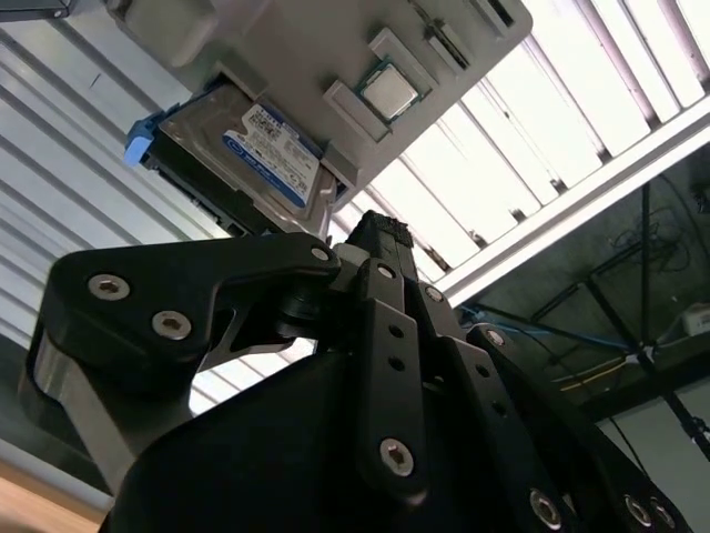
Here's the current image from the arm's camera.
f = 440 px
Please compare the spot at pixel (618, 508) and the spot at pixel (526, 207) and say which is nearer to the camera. The spot at pixel (618, 508)
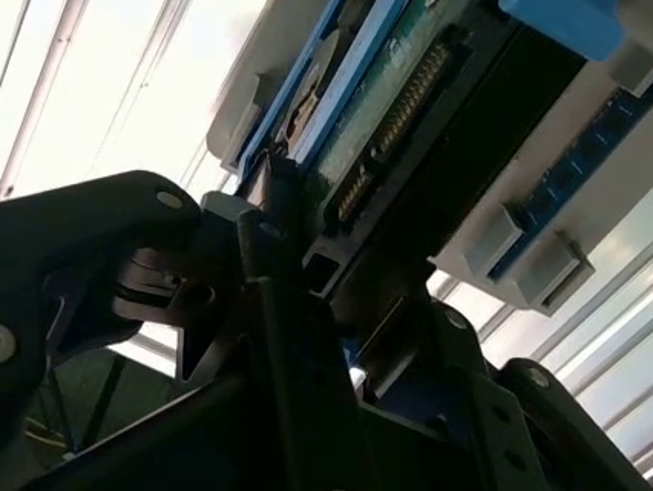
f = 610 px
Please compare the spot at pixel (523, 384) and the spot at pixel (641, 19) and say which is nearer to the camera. The spot at pixel (523, 384)
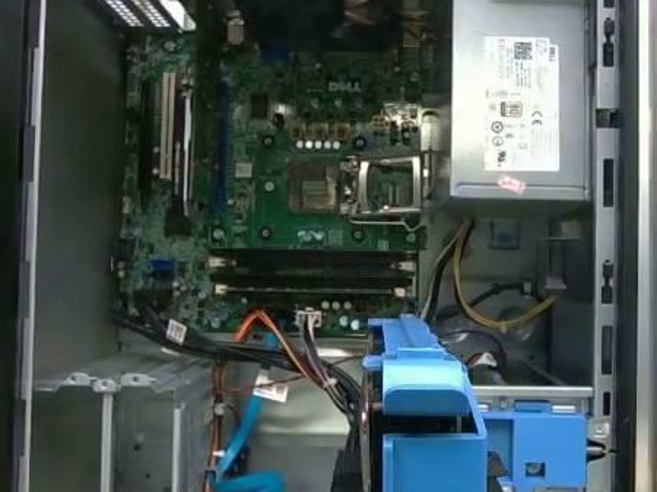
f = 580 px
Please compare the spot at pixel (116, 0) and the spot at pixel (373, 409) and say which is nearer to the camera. The spot at pixel (373, 409)
